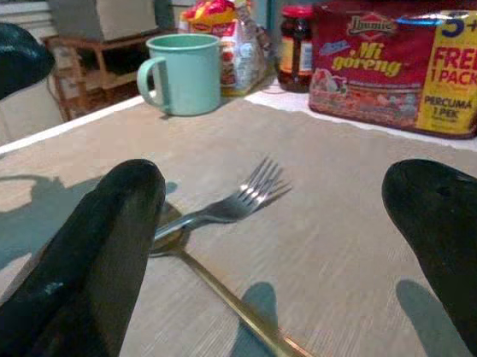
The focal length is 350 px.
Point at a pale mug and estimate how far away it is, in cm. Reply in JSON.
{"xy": [183, 64], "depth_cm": 36.6}
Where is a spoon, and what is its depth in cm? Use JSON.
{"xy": [171, 245], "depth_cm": 21.1}
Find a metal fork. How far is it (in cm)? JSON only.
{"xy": [234, 207], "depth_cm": 24.3}
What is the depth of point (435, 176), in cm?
8.0
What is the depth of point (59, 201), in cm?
25.2
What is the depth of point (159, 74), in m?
0.368
